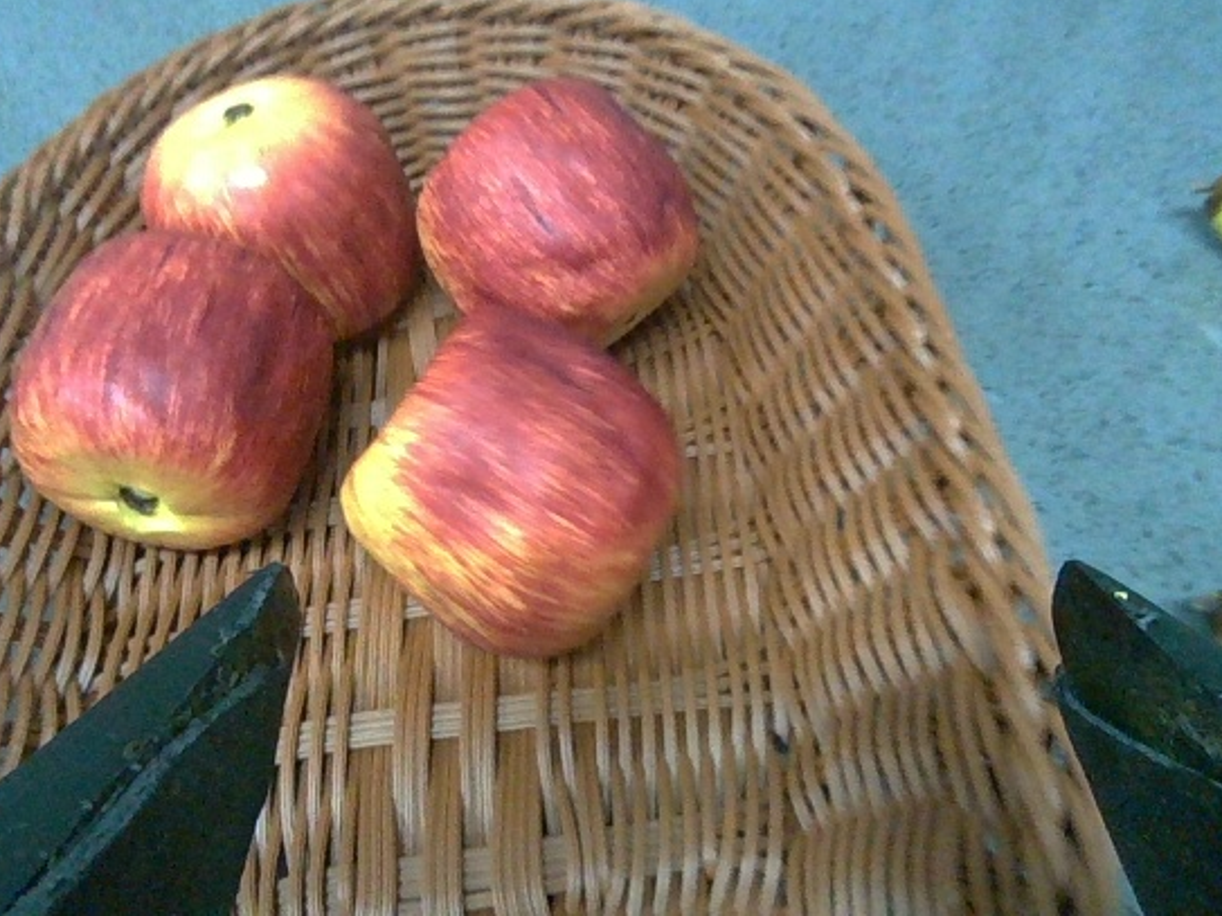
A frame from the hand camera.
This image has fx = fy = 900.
- one of the apples - width: 6.1 cm
